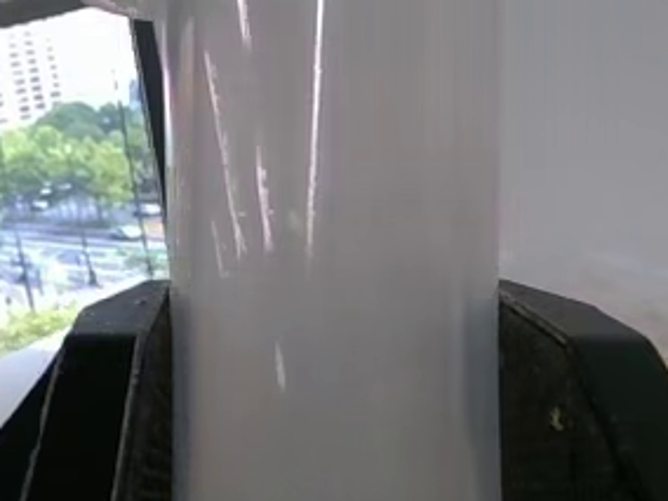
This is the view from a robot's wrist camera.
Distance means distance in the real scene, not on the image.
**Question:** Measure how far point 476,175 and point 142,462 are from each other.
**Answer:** 4.2 cm

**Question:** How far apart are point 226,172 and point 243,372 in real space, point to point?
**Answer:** 1.9 cm

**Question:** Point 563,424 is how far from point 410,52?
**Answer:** 3.5 cm

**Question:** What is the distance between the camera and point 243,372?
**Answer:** 8.5 cm

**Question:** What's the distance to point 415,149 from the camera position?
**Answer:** 8.7 cm

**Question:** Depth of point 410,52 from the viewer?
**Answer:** 8.7 cm

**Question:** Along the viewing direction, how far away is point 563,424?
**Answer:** 7.5 cm

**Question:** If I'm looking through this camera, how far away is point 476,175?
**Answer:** 9.2 cm

